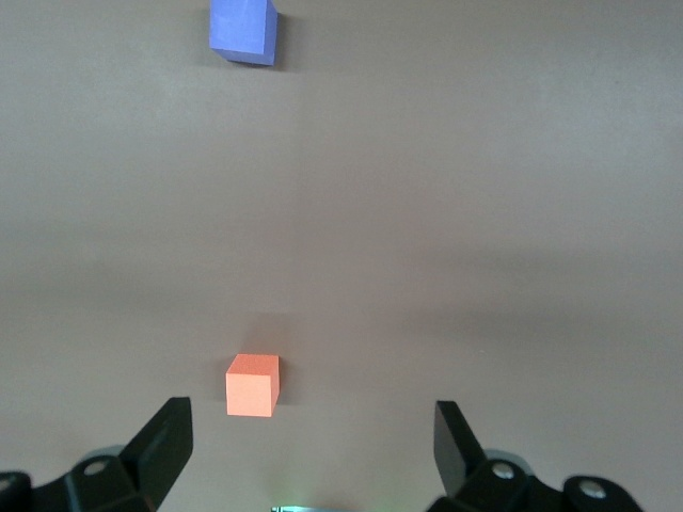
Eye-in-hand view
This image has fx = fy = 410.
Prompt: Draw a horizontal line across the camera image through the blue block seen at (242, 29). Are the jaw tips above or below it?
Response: below

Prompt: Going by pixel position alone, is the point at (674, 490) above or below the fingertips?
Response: below

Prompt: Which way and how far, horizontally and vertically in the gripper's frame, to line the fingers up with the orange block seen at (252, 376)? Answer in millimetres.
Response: 108 mm to the left, 143 mm down

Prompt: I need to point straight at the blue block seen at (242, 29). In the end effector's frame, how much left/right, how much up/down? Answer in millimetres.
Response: 95 mm to the left, 271 mm up

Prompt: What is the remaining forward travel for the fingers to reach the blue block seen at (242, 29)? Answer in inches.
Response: approximately 12.2 in

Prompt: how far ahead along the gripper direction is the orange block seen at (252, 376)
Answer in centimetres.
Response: approximately 37.5 cm

